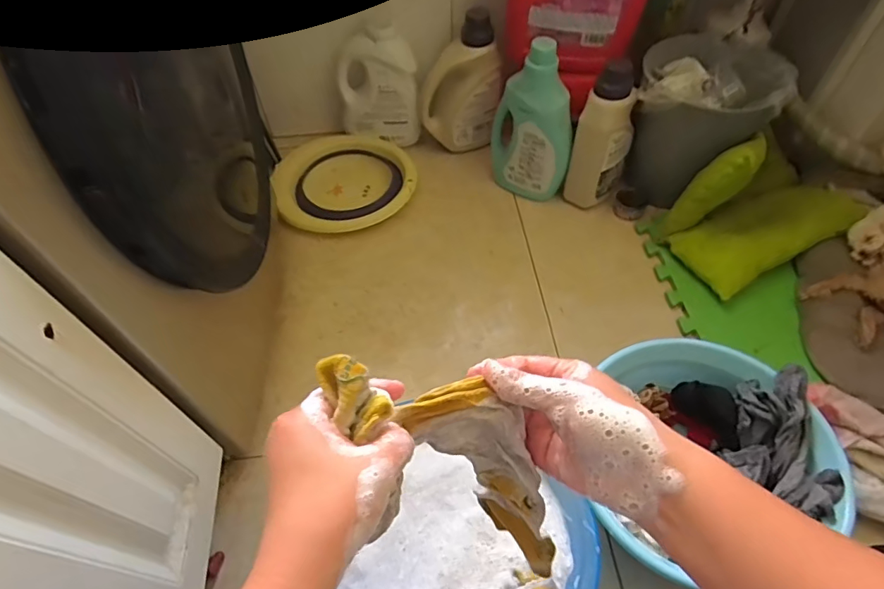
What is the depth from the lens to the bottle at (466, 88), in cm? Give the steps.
Edge pixels: (482, 6), (447, 151)
Real span across the line of sight ≈ 32.6 cm
Apparent span = √((482 − 447)² + (151 − 6)²) = 149 px
Focal length ≈ 490 px
Depth = focal length × real span ÷ apparent span = 490 × 32.6 ÷ 149 = 107.2 cm
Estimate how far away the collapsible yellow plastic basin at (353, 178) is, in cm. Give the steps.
Edge pixels: (271, 183), (416, 183)
Real span across the line of sight ≈ 32.5 cm
Apparent span = 416 − 271 = 145 px
Depth = focal length × real span ÷ apparent span = 490 × 32.5 ÷ 145 = 109.8 cm
